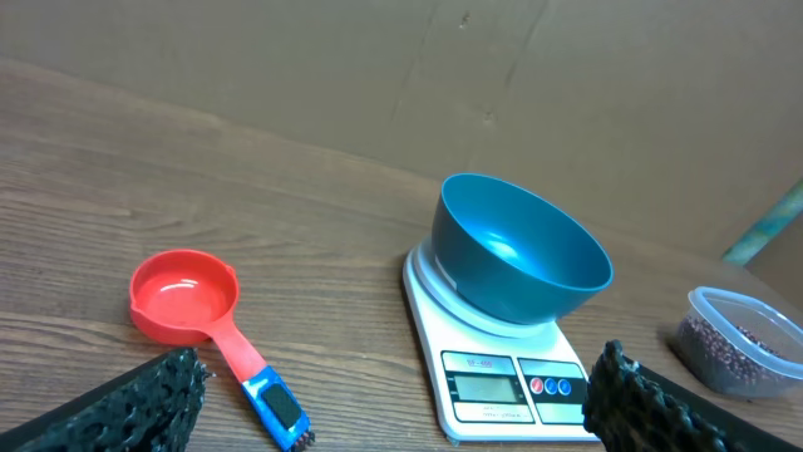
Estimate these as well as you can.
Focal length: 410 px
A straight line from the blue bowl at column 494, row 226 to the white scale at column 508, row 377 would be 174 mm long.
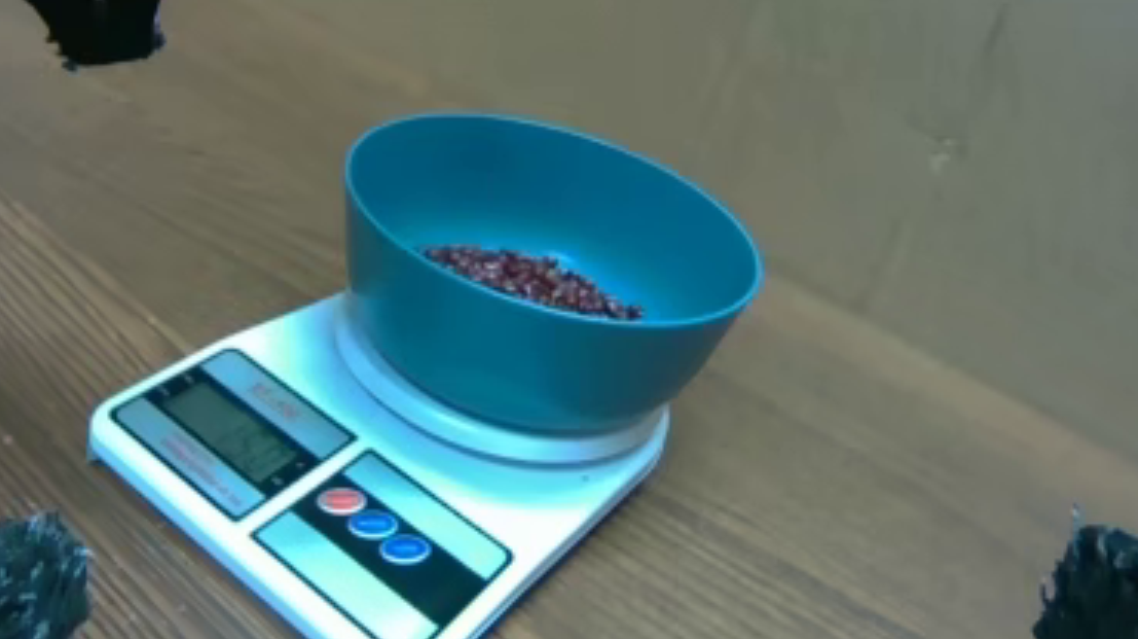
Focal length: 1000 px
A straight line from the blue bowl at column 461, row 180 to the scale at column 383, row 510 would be 167 mm long.
